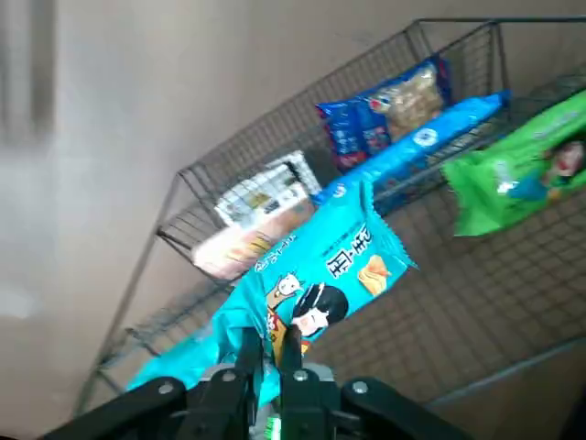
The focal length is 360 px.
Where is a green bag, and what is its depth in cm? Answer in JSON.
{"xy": [507, 181], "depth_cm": 19.8}
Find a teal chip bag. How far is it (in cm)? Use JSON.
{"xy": [344, 257], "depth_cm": 15.9}
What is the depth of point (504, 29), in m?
0.518
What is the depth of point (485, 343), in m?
0.683
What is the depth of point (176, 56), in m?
0.540
